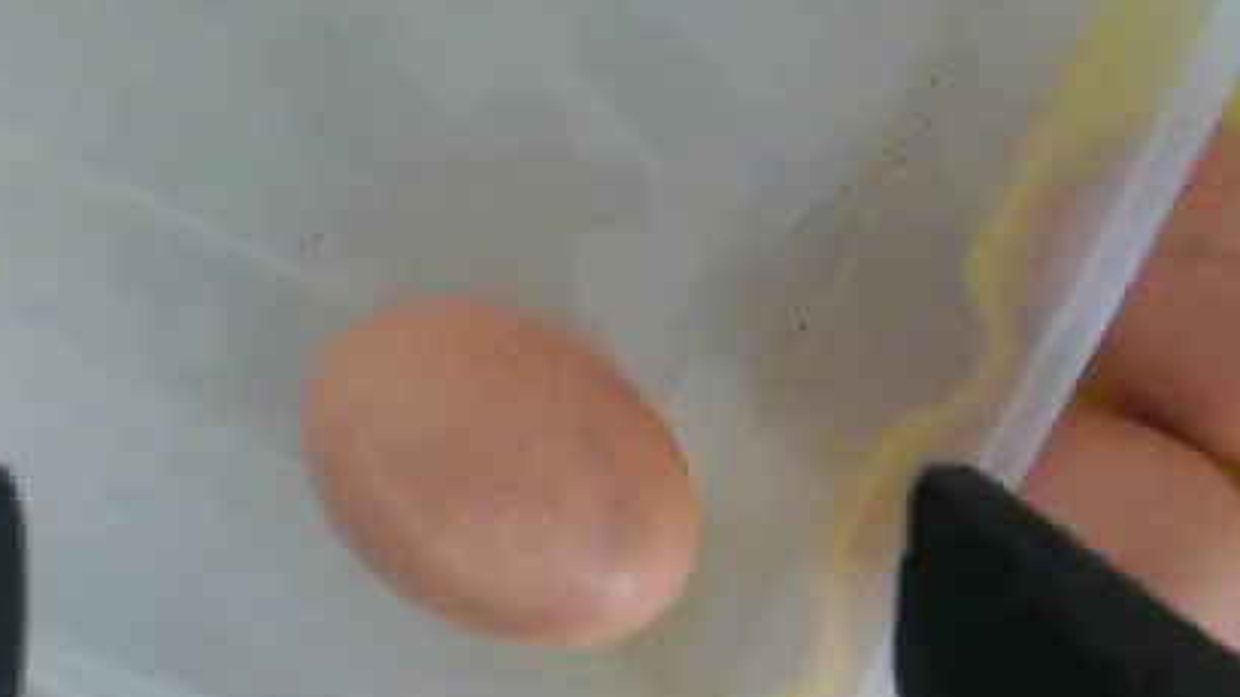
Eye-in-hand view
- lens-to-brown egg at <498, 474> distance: 20 centimeters
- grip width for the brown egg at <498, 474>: 4 centimeters
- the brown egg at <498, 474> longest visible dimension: 6 centimeters
